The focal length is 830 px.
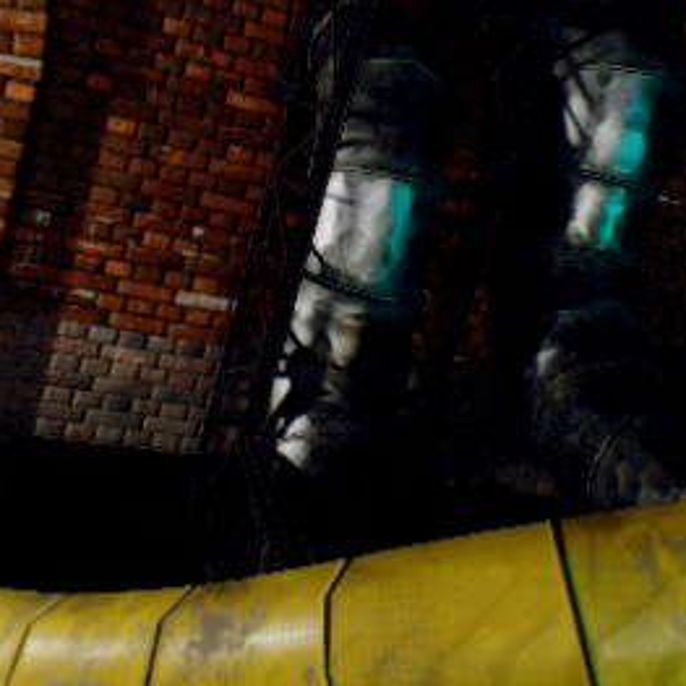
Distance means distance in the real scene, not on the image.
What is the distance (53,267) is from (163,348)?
2.40 ft

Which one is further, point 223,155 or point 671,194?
point 671,194

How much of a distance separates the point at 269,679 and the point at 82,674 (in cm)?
57

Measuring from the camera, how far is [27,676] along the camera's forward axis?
229 centimetres

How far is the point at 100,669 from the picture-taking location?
2181 millimetres

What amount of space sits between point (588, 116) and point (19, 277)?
113 inches

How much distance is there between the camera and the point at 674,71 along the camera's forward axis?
360cm

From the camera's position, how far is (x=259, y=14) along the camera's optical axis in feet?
13.3

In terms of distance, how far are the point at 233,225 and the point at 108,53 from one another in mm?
1098

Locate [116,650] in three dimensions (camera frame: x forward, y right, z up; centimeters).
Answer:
(219, -56, -73)

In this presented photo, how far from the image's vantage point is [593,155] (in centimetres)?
356

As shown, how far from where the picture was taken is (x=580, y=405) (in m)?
3.33

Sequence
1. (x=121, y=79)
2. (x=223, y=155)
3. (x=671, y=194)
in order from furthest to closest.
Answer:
(x=671, y=194)
(x=223, y=155)
(x=121, y=79)

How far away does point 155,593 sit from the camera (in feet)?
7.63

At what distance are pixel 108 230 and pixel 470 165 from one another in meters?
2.06

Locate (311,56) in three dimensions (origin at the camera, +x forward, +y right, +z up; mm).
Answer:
(3821, -153, 1390)

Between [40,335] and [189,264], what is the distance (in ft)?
2.75

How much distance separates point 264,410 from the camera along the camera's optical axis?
3383 mm

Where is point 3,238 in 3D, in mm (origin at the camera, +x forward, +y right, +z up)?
(4012, -1659, 534)

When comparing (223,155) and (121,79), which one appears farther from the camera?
(223,155)

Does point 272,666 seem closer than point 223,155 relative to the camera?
Yes

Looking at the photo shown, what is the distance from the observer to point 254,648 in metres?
1.98

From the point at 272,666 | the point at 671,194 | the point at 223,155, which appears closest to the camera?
the point at 272,666
